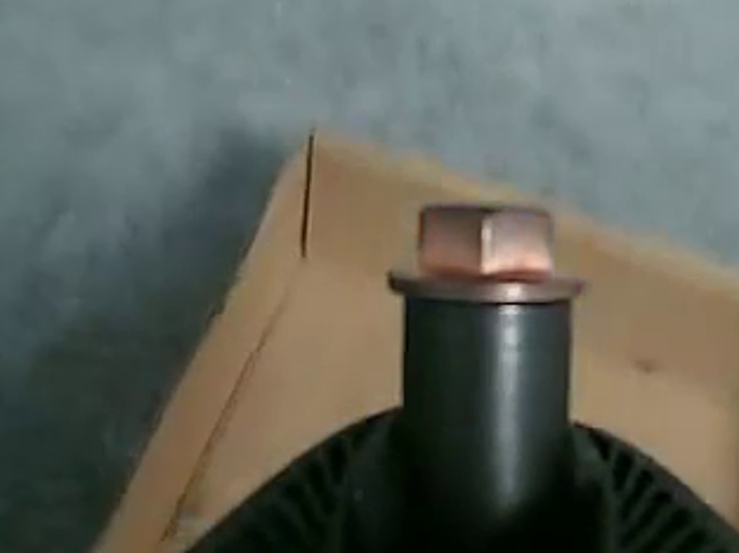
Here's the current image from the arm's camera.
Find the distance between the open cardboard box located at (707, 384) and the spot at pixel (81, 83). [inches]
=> 7.5
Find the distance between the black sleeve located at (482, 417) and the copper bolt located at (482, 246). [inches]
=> 0.7
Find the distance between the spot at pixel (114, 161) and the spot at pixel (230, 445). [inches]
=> 3.5
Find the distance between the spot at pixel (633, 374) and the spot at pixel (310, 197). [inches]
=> 3.7
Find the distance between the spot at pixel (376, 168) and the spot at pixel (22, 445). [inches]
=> 4.0
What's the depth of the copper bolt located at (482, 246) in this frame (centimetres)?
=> 11.1
